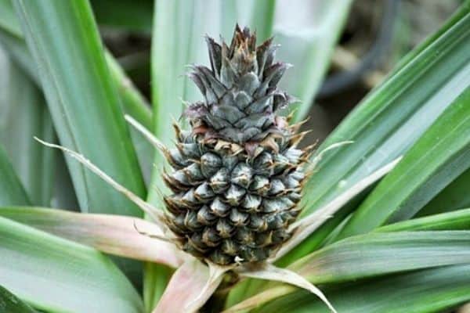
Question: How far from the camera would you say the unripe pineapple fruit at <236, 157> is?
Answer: Roughly 62.6 cm

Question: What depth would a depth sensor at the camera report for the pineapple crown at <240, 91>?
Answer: Roughly 61.4 cm

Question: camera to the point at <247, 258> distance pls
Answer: Roughly 65.7 cm

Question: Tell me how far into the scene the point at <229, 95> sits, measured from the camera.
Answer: Roughly 61.7 cm

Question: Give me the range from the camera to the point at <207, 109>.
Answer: Roughly 62.1 cm

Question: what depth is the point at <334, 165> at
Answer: Roughly 70.2 cm

